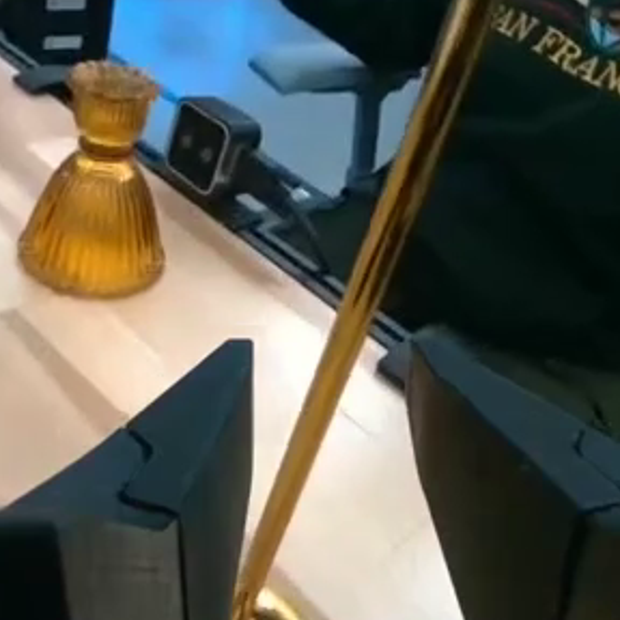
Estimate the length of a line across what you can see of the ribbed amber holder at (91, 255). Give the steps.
True size ~ 11.1 cm
Edge pixels: (90, 63), (90, 296)
Apparent size = 296 - 63 = 233 px
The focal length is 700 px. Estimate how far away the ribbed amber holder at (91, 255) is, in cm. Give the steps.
Distance from the camera = focal length * true size / apparent size = 700 * 11.1 / 233 = 33.3 cm
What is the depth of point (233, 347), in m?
0.10
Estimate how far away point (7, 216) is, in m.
0.39
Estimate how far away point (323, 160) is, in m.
2.94
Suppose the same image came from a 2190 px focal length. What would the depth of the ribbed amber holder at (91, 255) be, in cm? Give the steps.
Distance from the camera = focal length * true size / apparent size = 2190 * 11.1 / 233 = 104.3 cm
